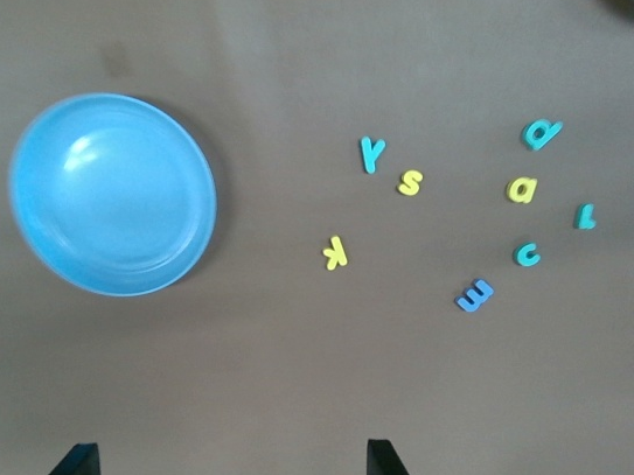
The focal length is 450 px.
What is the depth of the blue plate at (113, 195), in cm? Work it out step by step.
Physical size ≈ 19.8 cm
Opposite edges: (36, 118), (188, 270)
Size in pixels = sqrt((188 - 36)^2 + (270 - 118)^2) = 215 px
Depth = focal length * physical size / size in pixels = 450 * 19.8 / 215 = 41.4 cm
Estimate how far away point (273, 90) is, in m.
0.43
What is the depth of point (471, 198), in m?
0.47
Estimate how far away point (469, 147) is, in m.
0.45
